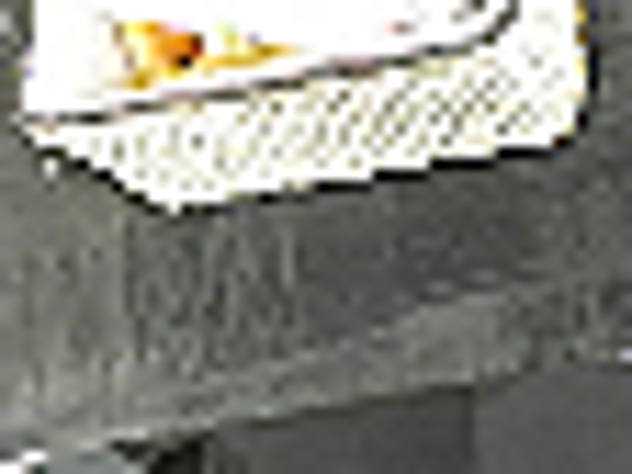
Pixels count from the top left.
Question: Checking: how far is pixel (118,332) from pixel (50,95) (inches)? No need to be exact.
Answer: 9 inches

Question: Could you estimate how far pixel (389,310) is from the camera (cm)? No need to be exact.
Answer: 78 centimeters

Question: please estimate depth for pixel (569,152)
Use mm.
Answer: 749 millimeters

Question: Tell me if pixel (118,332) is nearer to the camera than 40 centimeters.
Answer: No

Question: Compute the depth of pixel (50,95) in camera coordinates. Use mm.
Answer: 784 millimeters

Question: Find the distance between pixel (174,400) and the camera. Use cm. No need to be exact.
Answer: 86 centimeters

